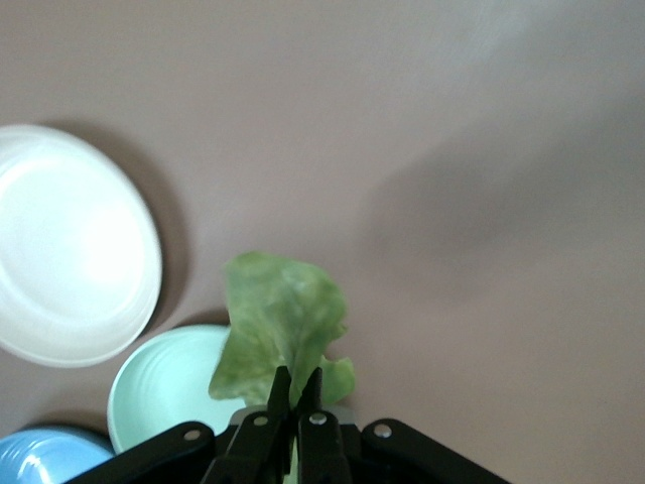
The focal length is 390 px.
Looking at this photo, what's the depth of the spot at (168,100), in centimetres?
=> 29.1 centimetres.
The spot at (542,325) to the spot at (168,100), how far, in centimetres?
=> 33.3 centimetres.
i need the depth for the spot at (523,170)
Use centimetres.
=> 27.5 centimetres.
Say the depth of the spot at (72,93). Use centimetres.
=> 29.8 centimetres.
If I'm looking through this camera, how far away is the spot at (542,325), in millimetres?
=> 299 millimetres.
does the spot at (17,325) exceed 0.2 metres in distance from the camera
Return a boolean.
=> True
